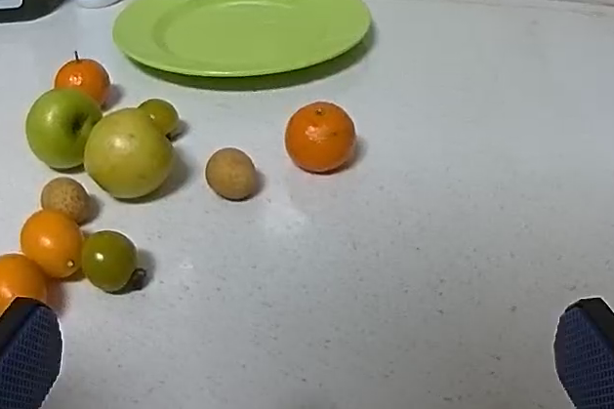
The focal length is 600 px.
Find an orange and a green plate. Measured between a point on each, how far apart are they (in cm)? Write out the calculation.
Orange: pixel (318, 135), depth ≈ 34.5 cm
Green plate: pixel (210, 25), depth ≈ 53.5 cm
Offset across the image ≈ 13.3 cm
Depth offset = 53.5 − 34.5 = 19.0 cm
Distance = √(offset across the image² + depth offset²) = √(13.3² + 19.0²) = 23.2 cm
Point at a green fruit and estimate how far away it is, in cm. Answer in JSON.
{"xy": [106, 250], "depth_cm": 26.8}
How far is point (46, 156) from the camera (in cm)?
34.0
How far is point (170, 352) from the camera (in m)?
0.25
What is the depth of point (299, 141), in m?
0.35
